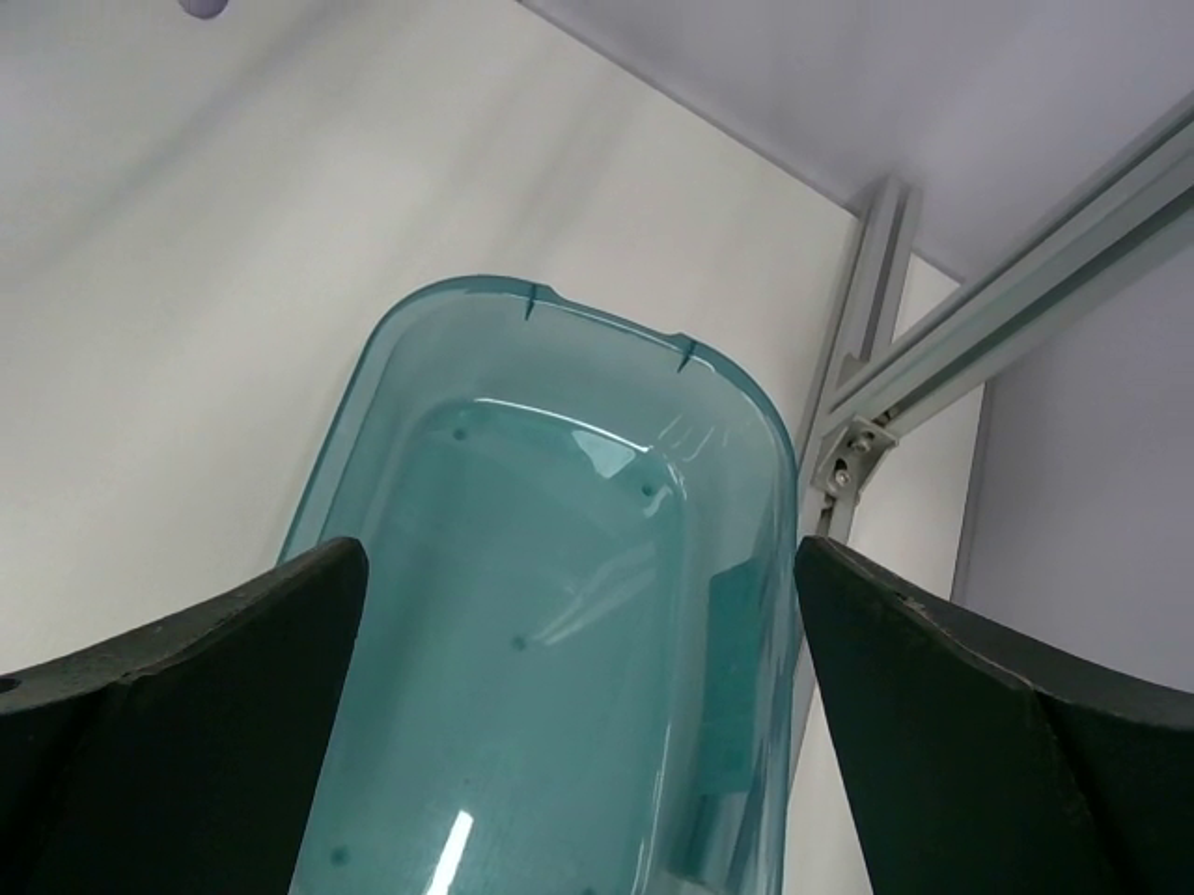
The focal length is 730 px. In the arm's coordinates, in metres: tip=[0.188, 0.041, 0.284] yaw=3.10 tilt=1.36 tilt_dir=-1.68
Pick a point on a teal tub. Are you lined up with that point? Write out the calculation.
Teal tub: pixel (562, 480)
Going straight down, the gripper lands at: (413, 722)
Gap right in the picture: about 0.076 m
Gap up in the picture: about 0.150 m
Picture right, in the arm's axes = (cos(yaw), sin(yaw)) = (cos(3.10), sin(3.10)) = (-0.999, 0.042)
Picture up, in the arm's axes = (-sin(yaw), cos(yaw)) = (-0.042, -0.999)
Move = gap right * picture right + gap up * picture up = 0.076 * (-0.999, 0.042) + 0.150 * (-0.042, -0.999) = (-0.082, -0.147) m
Goal = tip + move = (0.188, 0.041) + (-0.082, -0.147) = (0.106, -0.106) m
Length of the move = sqrt((-0.082)^2 + (-0.147)^2) = 0.168 m
Lined up (within 0.02 m)? 0.168 >= 0.02, so no
